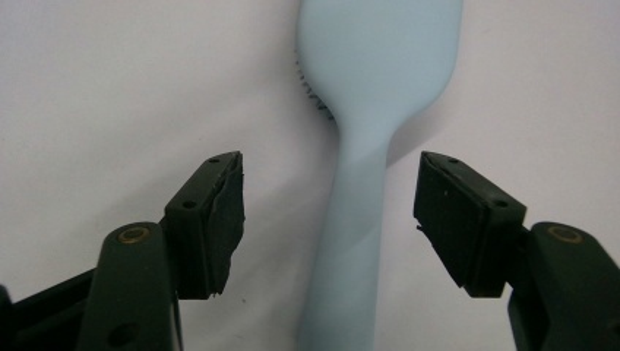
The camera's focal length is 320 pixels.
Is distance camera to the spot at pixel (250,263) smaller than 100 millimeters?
No.
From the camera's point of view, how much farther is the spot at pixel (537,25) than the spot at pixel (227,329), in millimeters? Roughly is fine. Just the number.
46
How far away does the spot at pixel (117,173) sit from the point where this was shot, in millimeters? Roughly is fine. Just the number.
146
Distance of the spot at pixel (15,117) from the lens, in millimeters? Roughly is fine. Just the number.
145
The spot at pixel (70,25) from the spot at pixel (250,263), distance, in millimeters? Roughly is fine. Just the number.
146
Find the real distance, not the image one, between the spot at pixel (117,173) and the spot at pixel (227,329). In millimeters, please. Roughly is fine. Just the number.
87
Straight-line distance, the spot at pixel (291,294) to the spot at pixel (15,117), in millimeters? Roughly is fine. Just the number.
151
